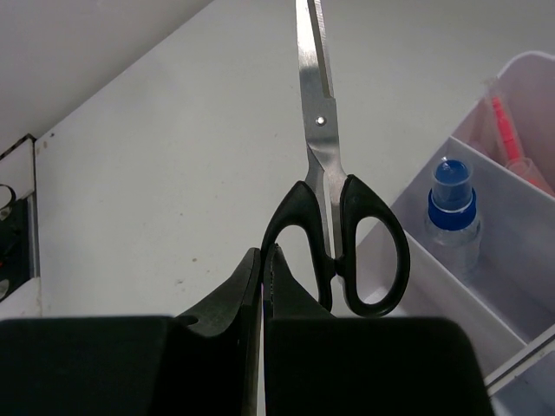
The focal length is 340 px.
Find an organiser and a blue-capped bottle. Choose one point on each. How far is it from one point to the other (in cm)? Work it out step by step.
Organiser: pixel (501, 303), depth: about 22.4 cm
Blue-capped bottle: pixel (453, 223), depth: about 17.3 cm
Offset in the image plane: about 8.0 cm
Depth offset = 22.4 - 17.3 = 5.1 cm
Straight-line distance = sqrt(offset in the image plane^2 + depth offset^2) = sqrt(8.0^2 + 5.1^2) = 9.5 cm
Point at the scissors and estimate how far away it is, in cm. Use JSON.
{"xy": [353, 203], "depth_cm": 14.1}
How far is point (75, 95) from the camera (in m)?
0.72
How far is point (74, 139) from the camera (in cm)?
62.5
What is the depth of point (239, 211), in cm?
37.3
